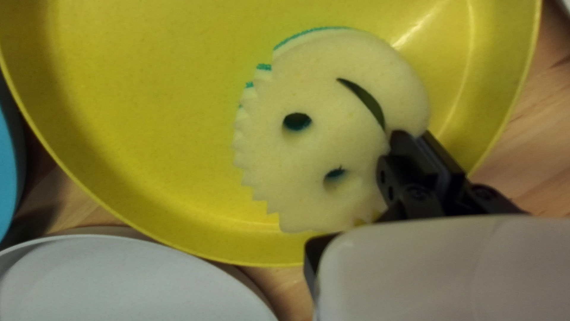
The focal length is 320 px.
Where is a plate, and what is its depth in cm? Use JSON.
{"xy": [148, 107], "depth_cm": 17.9}
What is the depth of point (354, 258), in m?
0.071
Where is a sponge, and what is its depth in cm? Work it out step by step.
Pixel: (321, 146)
Edge pixels: (279, 219), (372, 34)
Size in the image = √((372 - 279)² + (219 - 34)²) = 207 px
Actual size ≈ 10.0 cm
Depth = focal length · actual size / size in the image = 320 · 10.0 / 207 = 15.5 cm
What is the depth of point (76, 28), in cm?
16.1
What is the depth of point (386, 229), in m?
0.077
